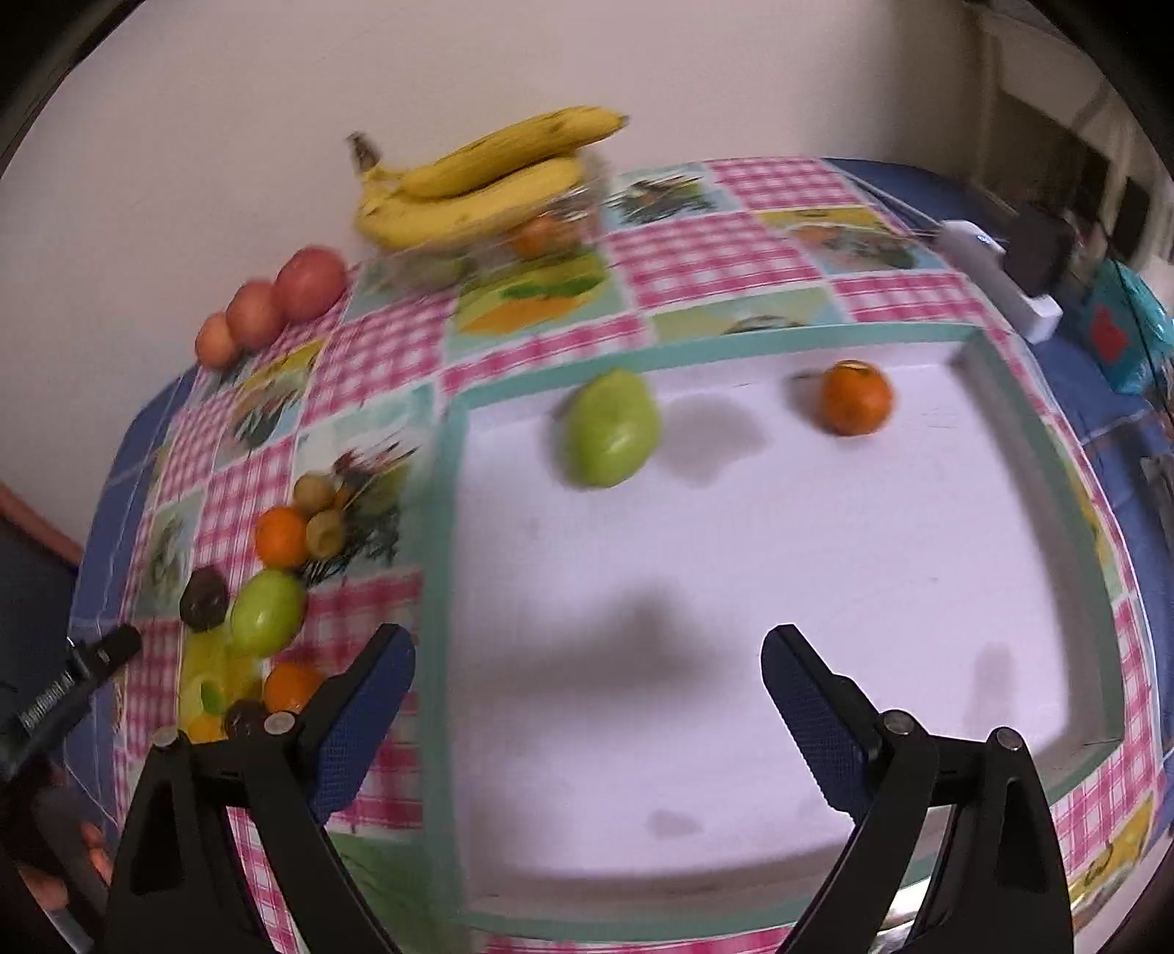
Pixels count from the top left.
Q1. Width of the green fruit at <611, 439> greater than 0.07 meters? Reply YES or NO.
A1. NO

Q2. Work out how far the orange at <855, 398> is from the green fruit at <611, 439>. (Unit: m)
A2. About 0.108 meters, straight-line.

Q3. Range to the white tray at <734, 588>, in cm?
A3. The depth is 16.6 centimeters.

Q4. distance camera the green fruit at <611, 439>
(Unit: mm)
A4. Its depth is about 181 millimeters.

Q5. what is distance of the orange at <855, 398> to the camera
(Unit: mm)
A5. Close to 164 millimeters.

